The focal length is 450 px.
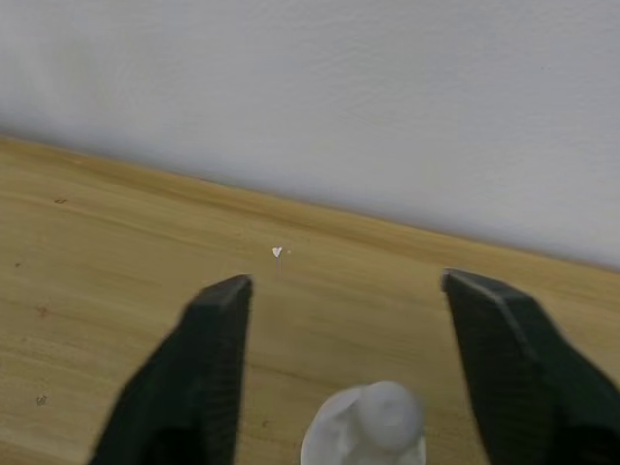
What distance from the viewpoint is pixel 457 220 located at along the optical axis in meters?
0.184

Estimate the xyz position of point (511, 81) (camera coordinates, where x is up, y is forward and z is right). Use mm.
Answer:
(47, 139, 62)

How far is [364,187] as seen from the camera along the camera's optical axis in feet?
0.608

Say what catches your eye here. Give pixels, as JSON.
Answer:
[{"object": "small white cap", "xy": [366, 449]}]

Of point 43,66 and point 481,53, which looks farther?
point 43,66

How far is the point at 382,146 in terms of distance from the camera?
0.169 meters

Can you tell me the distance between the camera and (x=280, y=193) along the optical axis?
0.664ft

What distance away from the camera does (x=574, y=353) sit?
0.066 metres

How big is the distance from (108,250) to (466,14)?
136 mm

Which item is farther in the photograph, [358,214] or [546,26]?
[358,214]

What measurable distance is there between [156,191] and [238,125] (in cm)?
4.2

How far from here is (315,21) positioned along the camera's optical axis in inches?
5.61

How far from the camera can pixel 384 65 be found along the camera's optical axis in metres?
0.147

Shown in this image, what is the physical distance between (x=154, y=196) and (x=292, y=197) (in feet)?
0.194

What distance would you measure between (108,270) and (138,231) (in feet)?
0.062

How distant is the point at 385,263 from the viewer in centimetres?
16.2

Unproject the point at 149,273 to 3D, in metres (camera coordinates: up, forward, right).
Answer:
(-0.014, 0.149, -0.053)
